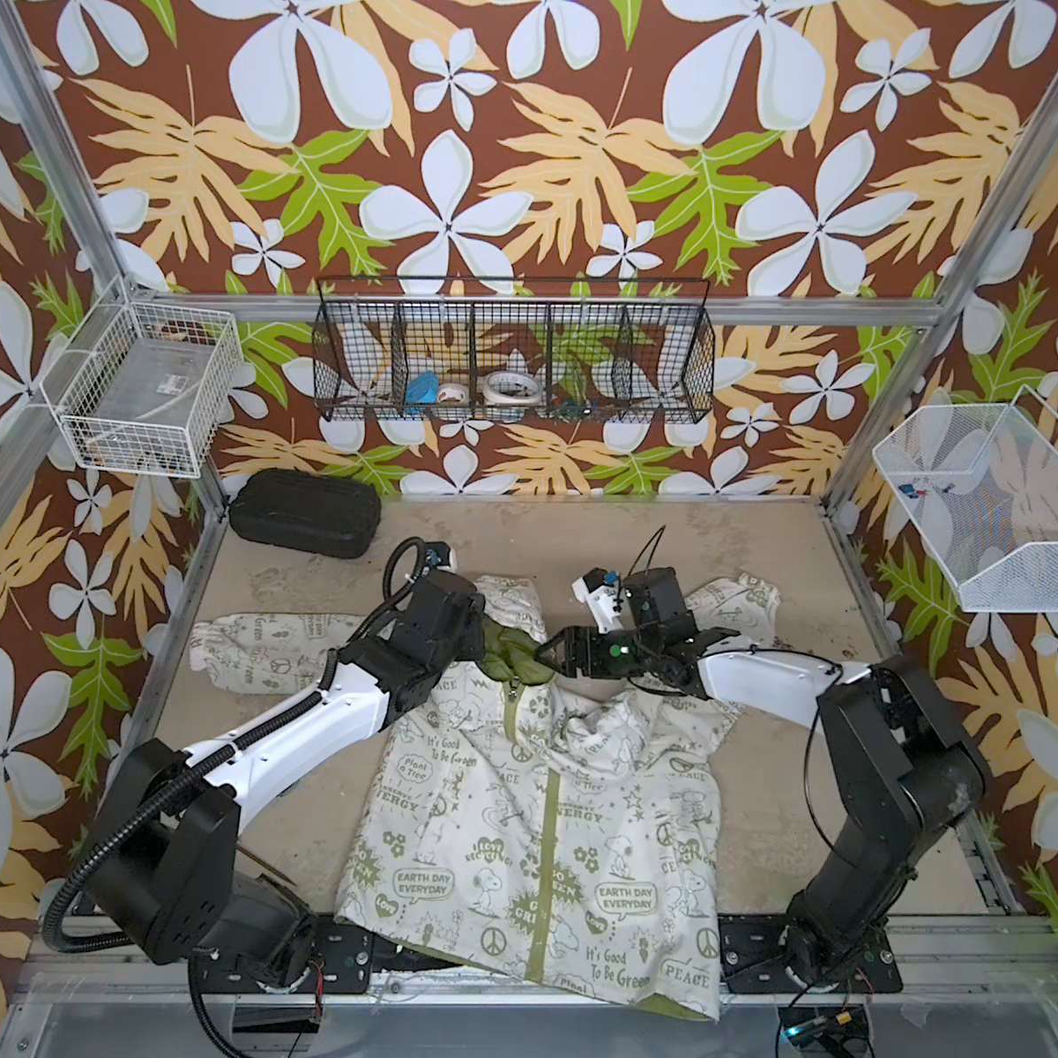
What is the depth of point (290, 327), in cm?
99.4
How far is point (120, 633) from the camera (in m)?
0.97
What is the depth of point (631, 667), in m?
0.81
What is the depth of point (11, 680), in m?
0.74
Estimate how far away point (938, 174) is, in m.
0.83
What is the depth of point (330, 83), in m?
0.75
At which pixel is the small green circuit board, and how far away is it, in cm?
(848, 1023), 73.2 cm
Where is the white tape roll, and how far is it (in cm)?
(502, 387), 100.4 cm
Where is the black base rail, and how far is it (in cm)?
(768, 954), 74.2 cm
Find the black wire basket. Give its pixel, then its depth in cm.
(444, 350), 99.7 cm
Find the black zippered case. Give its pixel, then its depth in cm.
(283, 509), 114.4 cm
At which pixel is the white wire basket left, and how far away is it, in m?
(146, 387), 0.879 m
